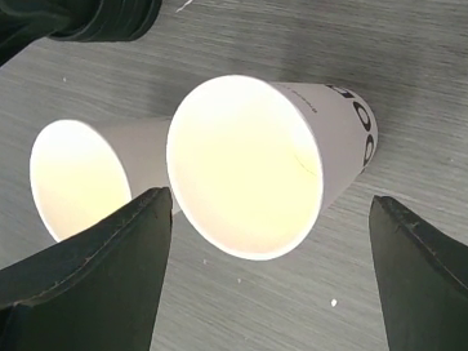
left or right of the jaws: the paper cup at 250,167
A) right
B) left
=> B
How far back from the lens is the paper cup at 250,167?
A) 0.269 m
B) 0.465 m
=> A
